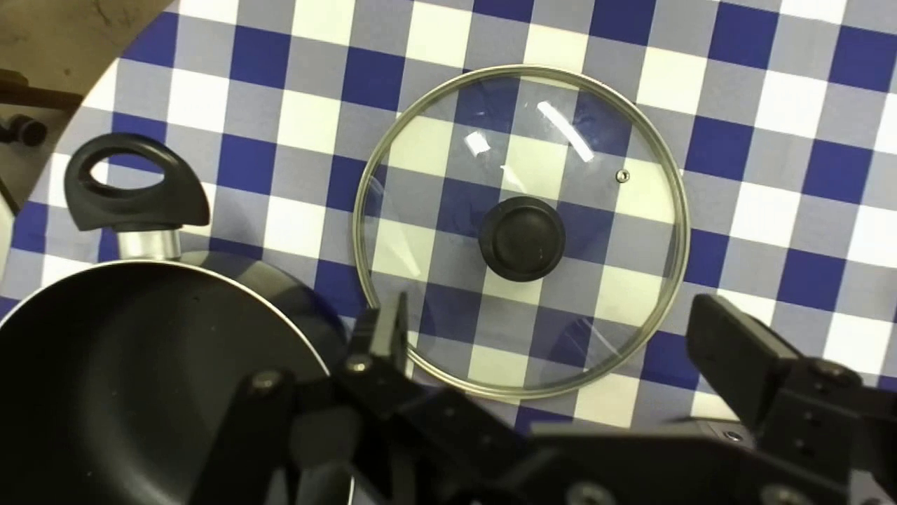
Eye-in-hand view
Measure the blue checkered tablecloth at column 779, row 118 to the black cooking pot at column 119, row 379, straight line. My estimate is 0.533 metres.
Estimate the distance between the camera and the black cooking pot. That's 0.404 metres.
